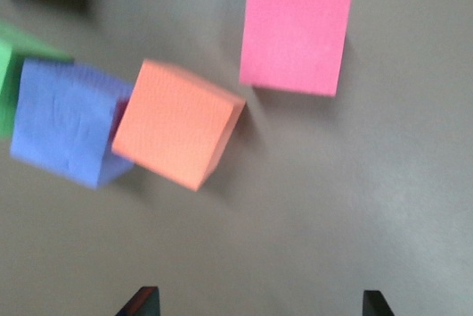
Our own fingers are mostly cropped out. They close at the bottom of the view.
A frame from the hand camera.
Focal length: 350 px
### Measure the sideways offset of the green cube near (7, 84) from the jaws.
left: 16.0 centimeters

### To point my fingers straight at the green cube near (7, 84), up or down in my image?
up

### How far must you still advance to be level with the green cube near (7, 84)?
5.7 centimeters

